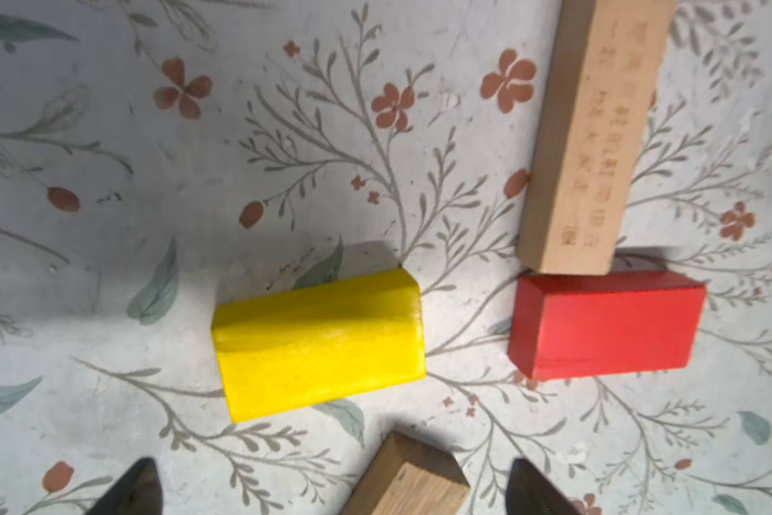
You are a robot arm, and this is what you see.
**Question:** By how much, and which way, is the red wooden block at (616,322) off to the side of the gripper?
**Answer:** Taken left-right from the claw, the red wooden block at (616,322) is located 3.6 inches right.

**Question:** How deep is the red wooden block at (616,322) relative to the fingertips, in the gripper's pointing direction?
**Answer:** In the gripper's forward direction, the gap from the tips to the red wooden block at (616,322) measures 2.0 inches.

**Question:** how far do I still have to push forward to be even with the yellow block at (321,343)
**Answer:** The forward distance from the fingertips along the gripper's axis to the yellow block at (321,343) is 1.4 inches.

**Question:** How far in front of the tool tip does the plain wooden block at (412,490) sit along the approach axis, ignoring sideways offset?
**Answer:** The axial distance from the jaws to the plain wooden block at (412,490) is 1.2 inches.

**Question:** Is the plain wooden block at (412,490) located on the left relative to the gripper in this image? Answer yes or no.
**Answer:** No.

